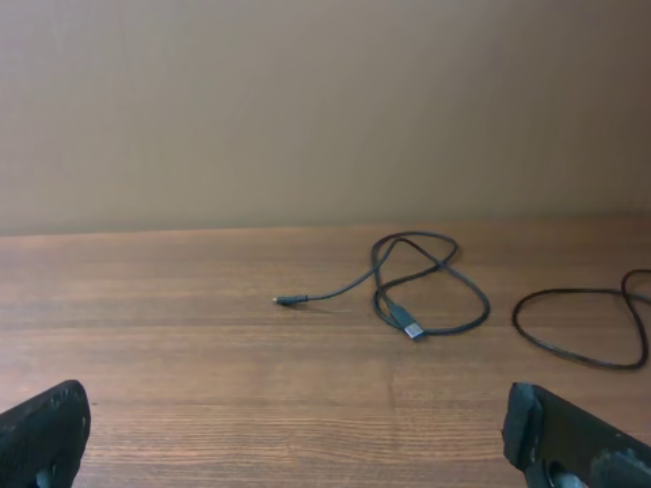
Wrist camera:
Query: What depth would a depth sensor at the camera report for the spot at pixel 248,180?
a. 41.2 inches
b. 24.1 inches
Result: b
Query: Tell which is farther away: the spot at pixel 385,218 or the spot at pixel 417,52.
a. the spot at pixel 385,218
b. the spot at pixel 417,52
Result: a
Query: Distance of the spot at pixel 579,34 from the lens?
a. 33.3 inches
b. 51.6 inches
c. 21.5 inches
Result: c
